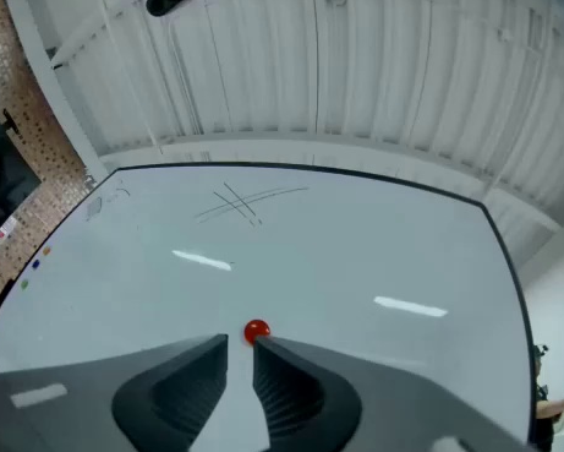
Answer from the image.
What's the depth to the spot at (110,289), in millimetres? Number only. 215
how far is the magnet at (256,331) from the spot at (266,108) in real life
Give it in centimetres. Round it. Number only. 177
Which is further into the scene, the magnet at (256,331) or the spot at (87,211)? spot at (87,211)
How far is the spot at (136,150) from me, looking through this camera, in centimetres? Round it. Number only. 182
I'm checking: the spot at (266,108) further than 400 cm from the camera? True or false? False
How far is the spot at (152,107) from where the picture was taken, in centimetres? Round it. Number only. 153
